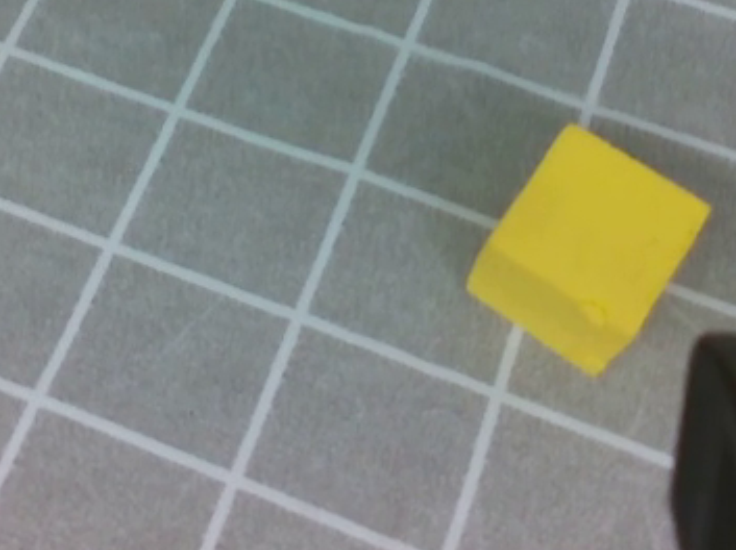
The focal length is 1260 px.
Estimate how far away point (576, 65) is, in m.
0.321
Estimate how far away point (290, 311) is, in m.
0.293
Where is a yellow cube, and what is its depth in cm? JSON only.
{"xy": [595, 236], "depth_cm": 26.5}
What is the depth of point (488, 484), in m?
0.276
